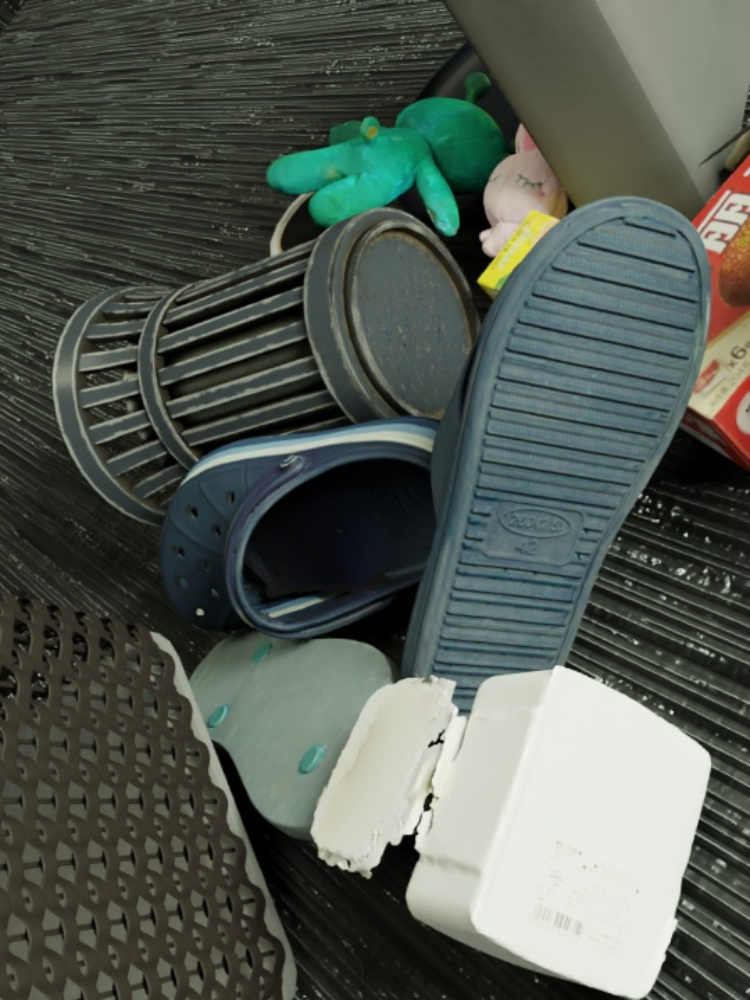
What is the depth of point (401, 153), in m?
0.793
